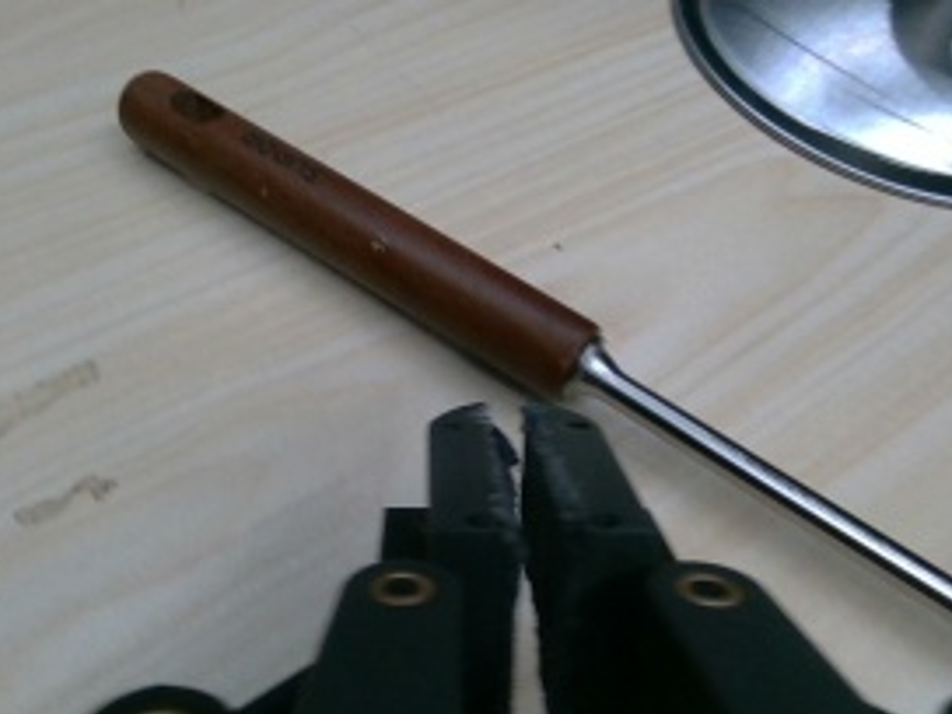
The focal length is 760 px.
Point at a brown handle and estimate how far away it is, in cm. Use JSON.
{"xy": [488, 313], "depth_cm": 15.2}
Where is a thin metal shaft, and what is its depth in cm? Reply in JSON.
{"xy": [628, 393], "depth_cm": 14.9}
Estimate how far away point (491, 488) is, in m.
0.084
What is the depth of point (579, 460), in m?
0.089
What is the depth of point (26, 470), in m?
0.147
